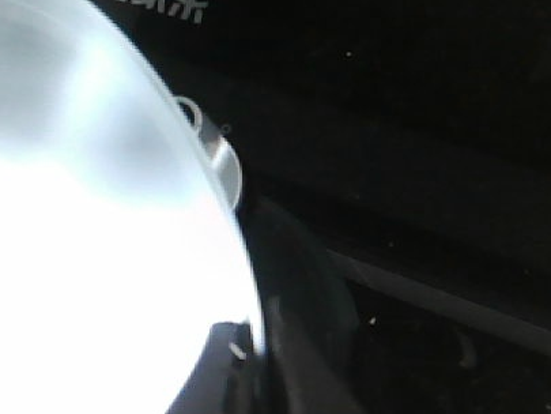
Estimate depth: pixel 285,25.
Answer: approximately 23 cm
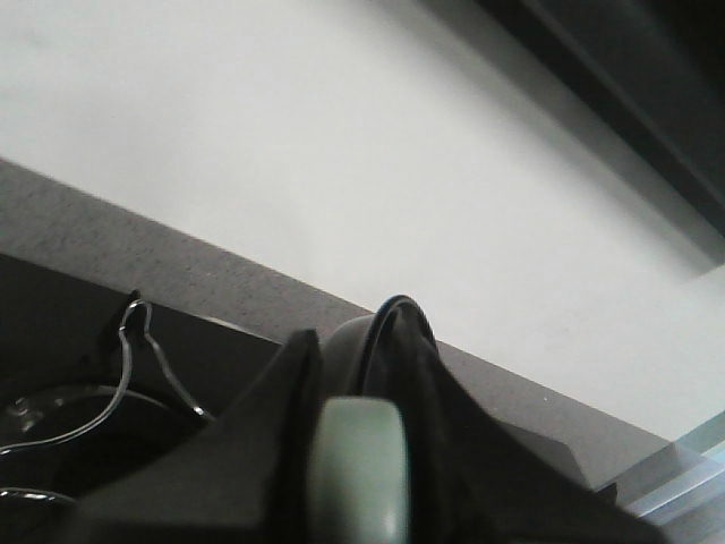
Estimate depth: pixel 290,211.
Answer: approximately 51 cm
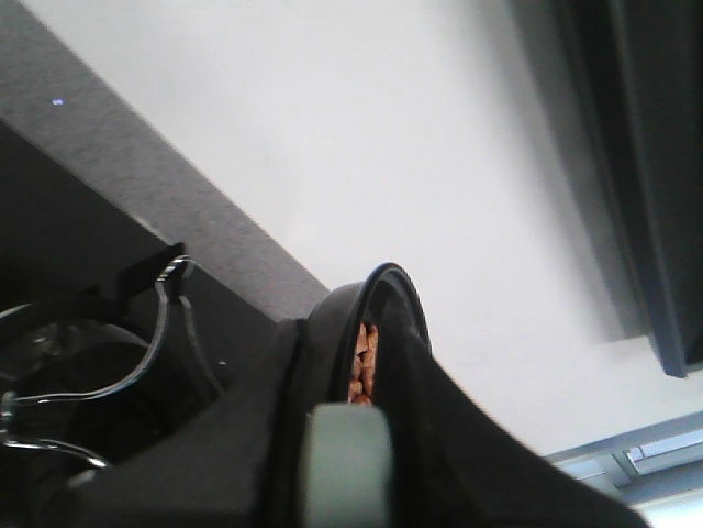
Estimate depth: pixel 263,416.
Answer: approximately 8 cm
